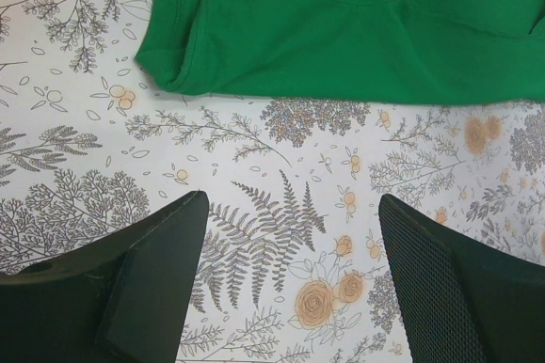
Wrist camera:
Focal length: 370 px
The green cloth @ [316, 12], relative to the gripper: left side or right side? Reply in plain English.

With respect to the fingers, the green cloth @ [316, 12] is located on the right.

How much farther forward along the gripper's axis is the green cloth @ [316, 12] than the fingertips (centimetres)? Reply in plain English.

The gripper's remaining advance to be level with the green cloth @ [316, 12] is 21.8 centimetres.

